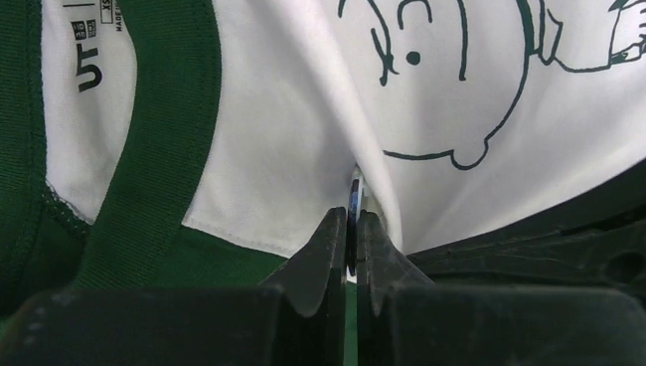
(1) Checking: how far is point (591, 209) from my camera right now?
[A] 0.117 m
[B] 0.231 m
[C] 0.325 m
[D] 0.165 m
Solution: A
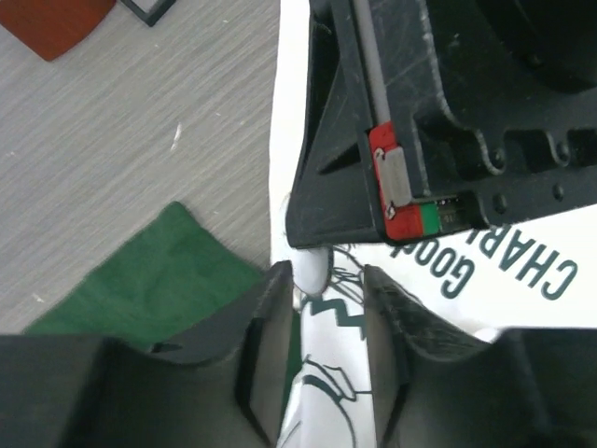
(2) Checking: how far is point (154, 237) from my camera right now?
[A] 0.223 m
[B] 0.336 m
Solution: B
